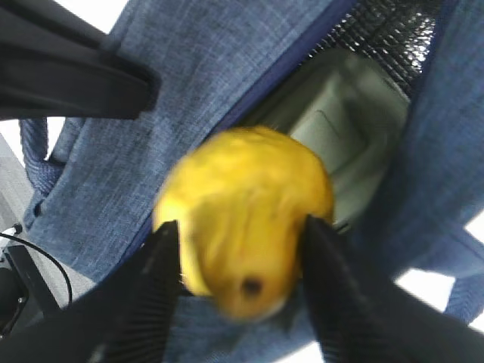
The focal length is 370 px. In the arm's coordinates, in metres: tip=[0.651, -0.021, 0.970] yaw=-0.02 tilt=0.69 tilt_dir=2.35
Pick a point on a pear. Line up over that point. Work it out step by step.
Pear: pixel (246, 219)
Going straight down, the gripper lands at: (240, 245)
Error right in the picture ~ 0.008 m
Error up in the picture ~ 0.010 m
Picture right, in the arm's axes = (cos(yaw), sin(yaw)) = (cos(-0.02), sin(-0.02)) = (1.000, -0.020)
Picture up, in the arm's axes = (-sin(yaw), cos(yaw)) = (0.020, 1.000)
Move = error right * picture right + error up * picture up = 0.008 * (1.000, -0.020) + 0.010 * (0.020, 1.000) = (0.008, 0.010) m
Goal = tip + move = (0.651, -0.021) + (0.008, 0.010) = (0.659, -0.011) m
Length of the move = sqrt(0.008**2 + 0.010**2) = 0.013 m
Already lined up (within 0.02 m)? 0.013 < 0.02, so yes
